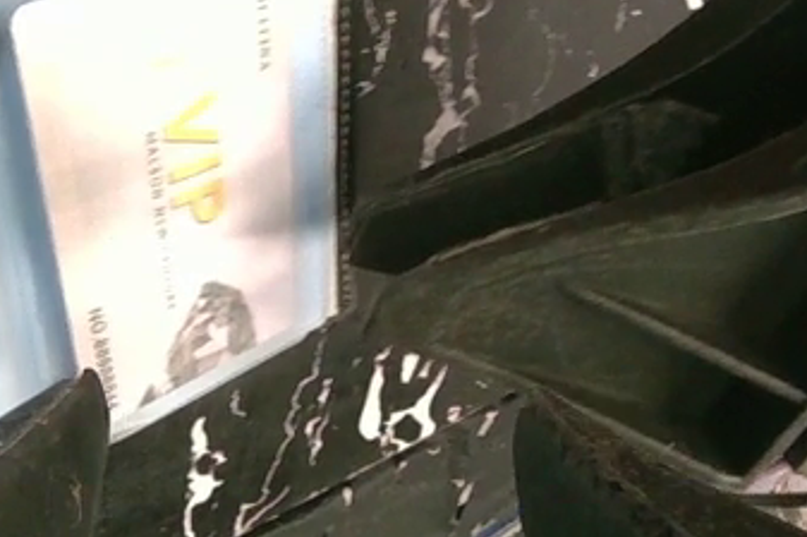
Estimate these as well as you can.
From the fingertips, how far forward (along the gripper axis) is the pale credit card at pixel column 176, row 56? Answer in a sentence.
The pale credit card at pixel column 176, row 56 is 5.3 cm ahead.
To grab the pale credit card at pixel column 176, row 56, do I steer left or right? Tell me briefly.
Left, I think.
